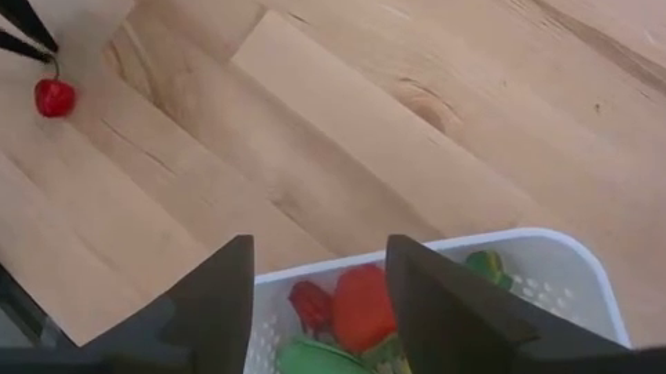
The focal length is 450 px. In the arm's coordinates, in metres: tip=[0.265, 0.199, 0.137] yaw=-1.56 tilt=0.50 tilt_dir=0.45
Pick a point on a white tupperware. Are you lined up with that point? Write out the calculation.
White tupperware: pixel (564, 268)
Going straight down, the gripper lands at: (361, 226)
Gap right in the picture ≈ 0.078 m
Gap up in the picture ≈ -0.013 m
Picture right, in the arm's axes = (cos(yaw), sin(yaw)) = (cos(-1.56), sin(-1.56)) = (0.011, -1.000)
Picture up, in the arm's axes = (-sin(yaw), cos(yaw)) = (1.000, 0.011)
Move = gap right · picture right + gap up · picture up = 0.078 · (0.011, -1.000) + (-0.013) · (1.000, 0.011) = (-0.012, -0.078) m
Target = tip + move = (0.265, 0.199) + (-0.012, -0.078) = (0.253, 0.121) m
Length of the move = √((-0.012)² + (-0.078)²) = 0.079 m
Lined up (within 0.02 m)? 0.079 ≥ 0.02, so no
